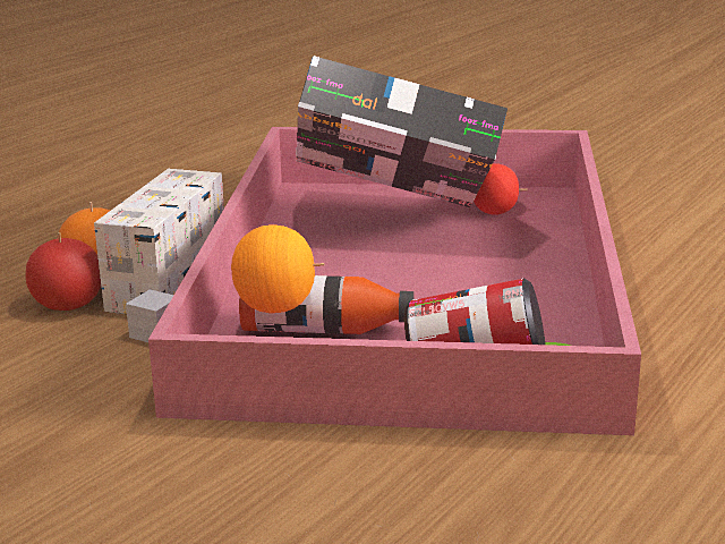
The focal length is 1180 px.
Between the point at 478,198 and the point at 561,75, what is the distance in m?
0.707

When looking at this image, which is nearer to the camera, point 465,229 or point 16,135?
point 465,229

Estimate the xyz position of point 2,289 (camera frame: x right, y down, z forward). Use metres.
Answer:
(-0.382, 0.019, 1.255)

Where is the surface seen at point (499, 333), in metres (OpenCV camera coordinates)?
(0.114, 0.052, 0.990)

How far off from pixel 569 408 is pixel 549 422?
2.0 centimetres

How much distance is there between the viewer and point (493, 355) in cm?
95.1

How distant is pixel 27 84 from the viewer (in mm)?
2035

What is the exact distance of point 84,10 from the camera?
2.609 meters

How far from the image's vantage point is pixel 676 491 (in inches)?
35.24

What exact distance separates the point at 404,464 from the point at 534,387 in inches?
4.84

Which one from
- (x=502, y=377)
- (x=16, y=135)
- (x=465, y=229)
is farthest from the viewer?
(x=16, y=135)

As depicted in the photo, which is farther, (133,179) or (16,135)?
(16,135)

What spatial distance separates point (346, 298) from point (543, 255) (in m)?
0.295

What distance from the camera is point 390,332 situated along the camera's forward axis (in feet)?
3.740

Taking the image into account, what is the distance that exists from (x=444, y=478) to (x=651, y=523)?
0.159 m

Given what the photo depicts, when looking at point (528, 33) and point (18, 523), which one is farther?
point (528, 33)

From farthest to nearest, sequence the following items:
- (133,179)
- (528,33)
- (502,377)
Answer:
(528,33) → (133,179) → (502,377)

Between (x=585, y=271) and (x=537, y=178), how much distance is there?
10.53 inches

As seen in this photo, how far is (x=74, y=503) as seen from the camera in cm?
89.5

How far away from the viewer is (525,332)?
98.5cm

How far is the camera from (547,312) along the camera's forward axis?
1.175 m

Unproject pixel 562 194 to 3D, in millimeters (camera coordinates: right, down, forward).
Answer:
(250, -97, 1482)

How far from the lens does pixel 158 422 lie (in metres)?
1.001
